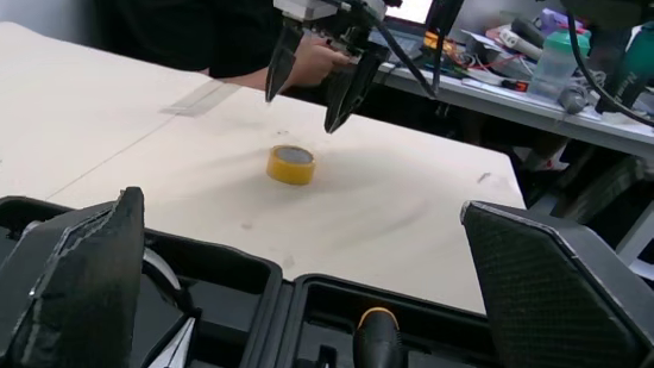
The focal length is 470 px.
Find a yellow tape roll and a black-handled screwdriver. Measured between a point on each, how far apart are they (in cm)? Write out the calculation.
Yellow tape roll: pixel (290, 162), depth ≈ 47.1 cm
Black-handled screwdriver: pixel (381, 356), depth ≈ 23.6 cm
Gap across the image ≈ 14.9 cm
Depth gap = 47.1 − 23.6 = 23.5 cm
Distance = √(gap across the image² + depth gap²) = √(14.9² + 23.5²) = 27.8 cm
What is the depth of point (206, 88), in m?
0.76
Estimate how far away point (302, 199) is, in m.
0.45
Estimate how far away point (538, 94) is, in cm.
117.9
